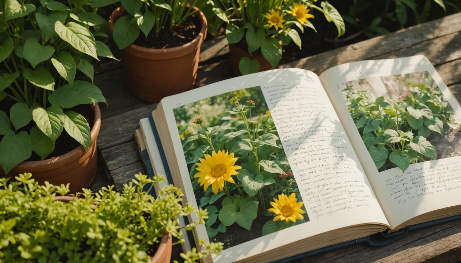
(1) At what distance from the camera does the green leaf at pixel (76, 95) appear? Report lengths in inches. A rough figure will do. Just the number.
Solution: 32
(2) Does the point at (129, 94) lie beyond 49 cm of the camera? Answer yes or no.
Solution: yes
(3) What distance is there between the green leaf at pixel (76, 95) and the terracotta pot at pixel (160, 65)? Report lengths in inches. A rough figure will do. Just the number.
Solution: 7
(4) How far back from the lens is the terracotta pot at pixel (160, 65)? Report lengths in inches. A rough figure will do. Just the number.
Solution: 37
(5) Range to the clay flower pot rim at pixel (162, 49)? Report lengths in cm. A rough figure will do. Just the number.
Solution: 93
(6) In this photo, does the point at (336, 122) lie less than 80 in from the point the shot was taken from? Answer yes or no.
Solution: yes
